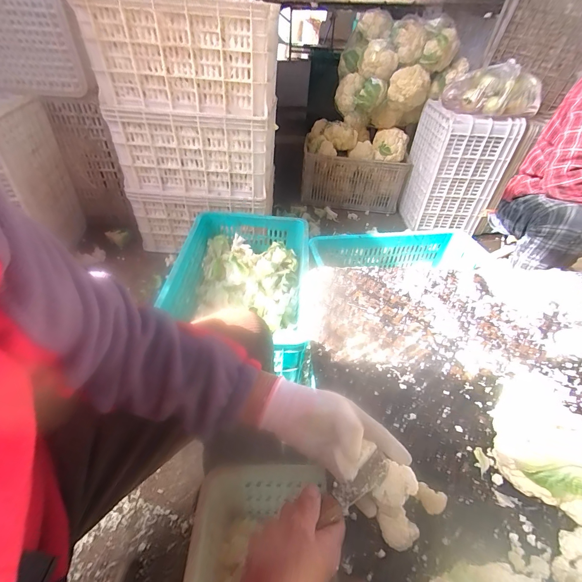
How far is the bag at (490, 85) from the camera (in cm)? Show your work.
Edges: (440, 97), (541, 97)
True span ≈ 39.0 cm
Span in pixels = 541 - 440 = 101 px
Focal length ≈ 320 px
Distance from the camera = focal length * true span / span in pixels = 320 * 39.0 / 101 = 123.6 cm
